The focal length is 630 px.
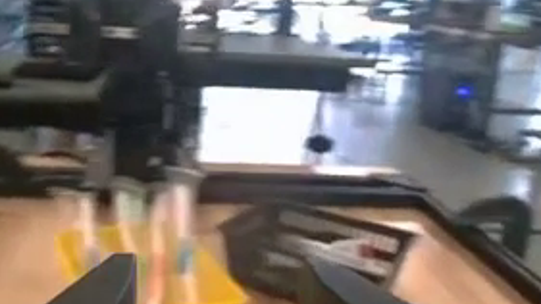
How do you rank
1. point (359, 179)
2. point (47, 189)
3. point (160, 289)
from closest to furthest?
point (160, 289) < point (47, 189) < point (359, 179)

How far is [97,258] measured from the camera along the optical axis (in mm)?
482

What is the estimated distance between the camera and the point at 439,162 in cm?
409.4

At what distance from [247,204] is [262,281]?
0.239 meters

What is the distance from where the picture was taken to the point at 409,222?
0.781 metres

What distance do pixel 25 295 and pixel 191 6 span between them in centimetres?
31.3

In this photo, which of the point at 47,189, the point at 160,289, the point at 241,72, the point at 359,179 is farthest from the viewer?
the point at 241,72

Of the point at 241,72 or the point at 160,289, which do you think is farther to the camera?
the point at 241,72

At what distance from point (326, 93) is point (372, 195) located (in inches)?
17.55

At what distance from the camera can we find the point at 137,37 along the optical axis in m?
0.557

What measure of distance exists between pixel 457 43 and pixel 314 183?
416.6 cm

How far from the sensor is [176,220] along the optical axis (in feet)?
1.706

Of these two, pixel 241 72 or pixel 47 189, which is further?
pixel 241 72

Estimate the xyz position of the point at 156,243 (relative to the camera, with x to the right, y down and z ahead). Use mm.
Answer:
(-93, 74, 500)

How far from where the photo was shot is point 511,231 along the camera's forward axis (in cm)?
76.2

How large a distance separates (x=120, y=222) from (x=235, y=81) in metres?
0.679

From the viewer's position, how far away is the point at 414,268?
654mm

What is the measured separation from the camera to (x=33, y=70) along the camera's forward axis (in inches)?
44.85

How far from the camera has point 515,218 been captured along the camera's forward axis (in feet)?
2.491

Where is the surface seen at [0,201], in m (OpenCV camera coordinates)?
(-0.325, 0.059, 0.715)

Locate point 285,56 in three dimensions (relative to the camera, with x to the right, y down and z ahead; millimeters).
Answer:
(23, -177, 1195)

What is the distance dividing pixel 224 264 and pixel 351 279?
0.530 meters
